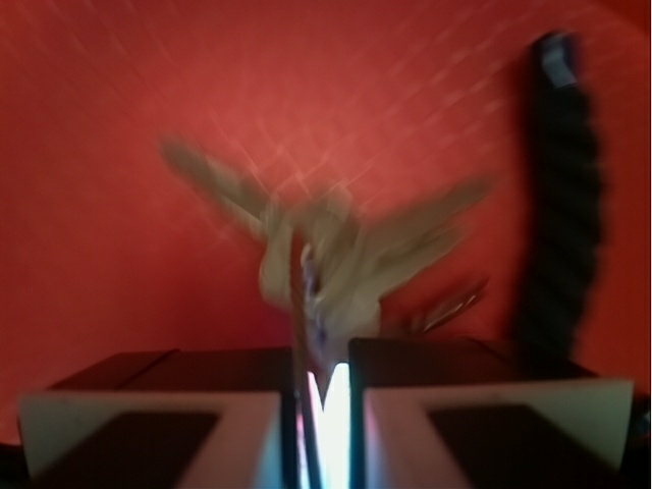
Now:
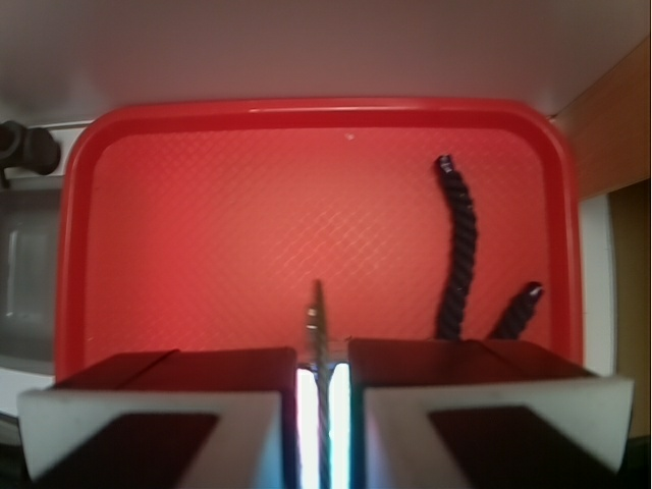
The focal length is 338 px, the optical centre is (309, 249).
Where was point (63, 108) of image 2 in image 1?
out of view
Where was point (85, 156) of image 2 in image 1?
out of view
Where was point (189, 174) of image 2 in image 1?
out of view
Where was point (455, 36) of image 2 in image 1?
out of view
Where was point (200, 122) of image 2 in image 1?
out of view
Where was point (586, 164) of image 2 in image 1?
out of view
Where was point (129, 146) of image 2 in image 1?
out of view
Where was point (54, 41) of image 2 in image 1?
out of view
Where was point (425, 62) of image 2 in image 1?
out of view
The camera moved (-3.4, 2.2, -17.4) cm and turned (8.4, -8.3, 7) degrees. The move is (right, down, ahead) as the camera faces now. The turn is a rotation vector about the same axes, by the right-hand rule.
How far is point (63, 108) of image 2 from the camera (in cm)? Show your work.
Match in image 1: out of view, so can't triangulate
Depth by eye ≈ 29.5 cm
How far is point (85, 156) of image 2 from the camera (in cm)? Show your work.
Match in image 1: out of view, so can't triangulate
Depth by eye ≈ 29.1 cm
